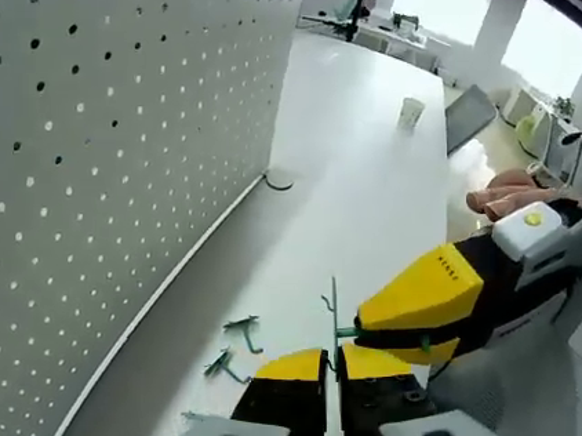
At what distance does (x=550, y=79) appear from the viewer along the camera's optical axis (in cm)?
314.0

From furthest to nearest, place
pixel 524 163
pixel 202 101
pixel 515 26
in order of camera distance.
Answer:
1. pixel 515 26
2. pixel 524 163
3. pixel 202 101

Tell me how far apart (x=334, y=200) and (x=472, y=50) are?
5.163m

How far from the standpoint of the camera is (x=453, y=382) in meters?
0.277

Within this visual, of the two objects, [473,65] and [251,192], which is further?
[473,65]

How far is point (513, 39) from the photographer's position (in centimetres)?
315.3

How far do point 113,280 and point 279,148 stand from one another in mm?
437

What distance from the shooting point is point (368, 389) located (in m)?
0.069

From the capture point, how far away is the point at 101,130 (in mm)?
167

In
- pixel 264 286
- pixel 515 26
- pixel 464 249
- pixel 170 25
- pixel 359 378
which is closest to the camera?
pixel 359 378

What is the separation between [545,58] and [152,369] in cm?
601.9

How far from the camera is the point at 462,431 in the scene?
0.043 metres

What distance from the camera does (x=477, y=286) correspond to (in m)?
0.087

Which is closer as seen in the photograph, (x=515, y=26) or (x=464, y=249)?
(x=464, y=249)

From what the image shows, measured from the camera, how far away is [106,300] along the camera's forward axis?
23.8 cm

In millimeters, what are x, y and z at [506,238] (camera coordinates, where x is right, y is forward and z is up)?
(83, 91, -8)

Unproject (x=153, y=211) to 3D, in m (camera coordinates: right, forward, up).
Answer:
(-0.138, 0.270, 0.006)

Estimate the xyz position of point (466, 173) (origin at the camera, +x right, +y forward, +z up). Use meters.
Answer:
(1.561, 2.247, 0.402)

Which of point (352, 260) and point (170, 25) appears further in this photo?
point (352, 260)

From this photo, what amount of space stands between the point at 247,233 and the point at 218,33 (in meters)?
0.278

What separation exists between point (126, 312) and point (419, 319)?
0.994ft

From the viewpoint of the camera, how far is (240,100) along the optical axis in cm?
33.1

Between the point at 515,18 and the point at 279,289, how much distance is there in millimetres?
5653
